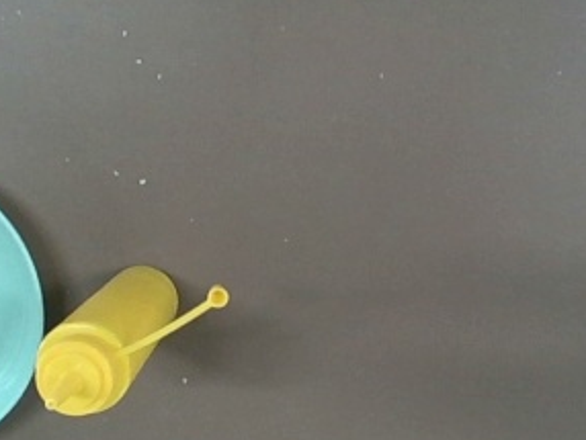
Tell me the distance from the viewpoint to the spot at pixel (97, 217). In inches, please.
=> 20.6 inches
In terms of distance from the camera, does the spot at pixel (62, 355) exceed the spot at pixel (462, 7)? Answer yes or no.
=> no
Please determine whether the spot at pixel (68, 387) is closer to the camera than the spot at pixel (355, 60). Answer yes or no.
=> yes
